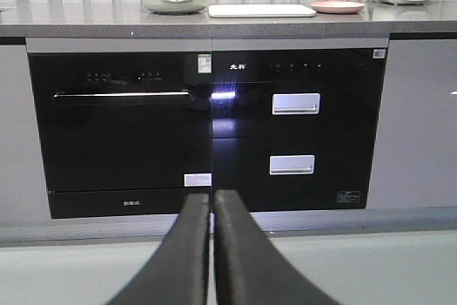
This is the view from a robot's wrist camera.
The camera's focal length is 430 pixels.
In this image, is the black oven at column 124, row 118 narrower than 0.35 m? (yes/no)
no

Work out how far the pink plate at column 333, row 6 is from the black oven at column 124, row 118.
approx. 0.86 m

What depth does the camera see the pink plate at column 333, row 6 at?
approx. 1.58 m

